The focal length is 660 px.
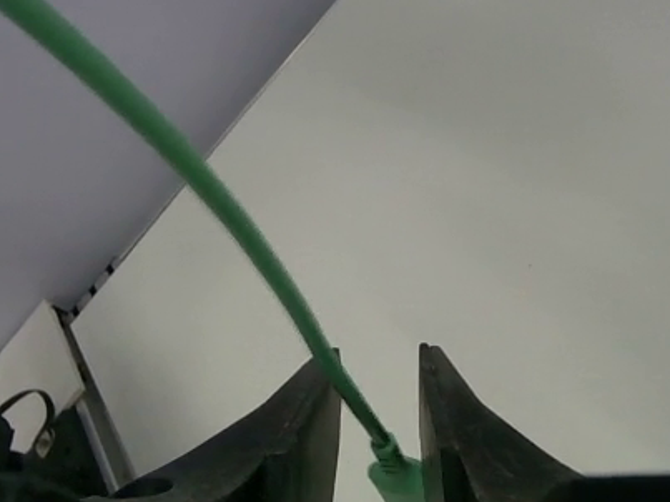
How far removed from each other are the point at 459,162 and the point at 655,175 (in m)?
0.142

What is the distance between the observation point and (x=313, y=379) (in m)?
0.122

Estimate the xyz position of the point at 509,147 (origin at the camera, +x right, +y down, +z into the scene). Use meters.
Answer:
(0.119, -0.071, 0.441)

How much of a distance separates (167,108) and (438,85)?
33.6 centimetres

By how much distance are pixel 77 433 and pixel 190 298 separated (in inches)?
5.75

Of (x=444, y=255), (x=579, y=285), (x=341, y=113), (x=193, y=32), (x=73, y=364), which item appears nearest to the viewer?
(x=579, y=285)

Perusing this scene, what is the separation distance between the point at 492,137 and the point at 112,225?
0.471 metres

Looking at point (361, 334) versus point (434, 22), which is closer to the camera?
point (361, 334)

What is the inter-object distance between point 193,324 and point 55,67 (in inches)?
11.89

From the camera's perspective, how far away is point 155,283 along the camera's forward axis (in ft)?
2.086

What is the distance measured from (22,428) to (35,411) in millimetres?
20

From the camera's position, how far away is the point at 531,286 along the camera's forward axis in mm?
373

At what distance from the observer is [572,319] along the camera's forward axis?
34.5cm

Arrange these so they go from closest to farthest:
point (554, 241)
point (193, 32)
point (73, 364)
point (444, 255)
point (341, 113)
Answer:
point (554, 241), point (444, 255), point (341, 113), point (73, 364), point (193, 32)

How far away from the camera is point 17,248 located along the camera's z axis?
0.724 meters

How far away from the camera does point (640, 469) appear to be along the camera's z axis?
0.934ft

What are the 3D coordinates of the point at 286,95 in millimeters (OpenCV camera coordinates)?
(-46, -153, 665)

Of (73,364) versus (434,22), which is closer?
(434,22)

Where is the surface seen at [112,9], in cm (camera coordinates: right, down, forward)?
(-21.5, -23.5, 67.0)

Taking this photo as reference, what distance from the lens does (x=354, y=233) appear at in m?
0.495

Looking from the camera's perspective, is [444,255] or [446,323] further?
[444,255]

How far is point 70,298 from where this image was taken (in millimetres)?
772

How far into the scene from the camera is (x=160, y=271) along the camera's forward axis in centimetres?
64.0
